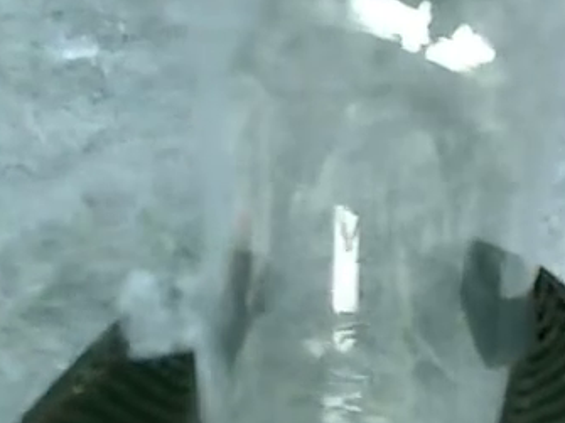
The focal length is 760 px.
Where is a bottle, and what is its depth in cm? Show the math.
Location: (392, 73)
Edges: (241, 122), (544, 137)
Apparent span = √((544 - 241)² + (137 - 122)²) = 303 px
True span ≈ 4.3 cm
Depth = focal length × true span / apparent span = 760 × 4.3 / 303 = 10.8 cm
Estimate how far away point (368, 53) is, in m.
0.100
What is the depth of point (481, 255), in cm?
11.0
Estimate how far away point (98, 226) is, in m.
0.119
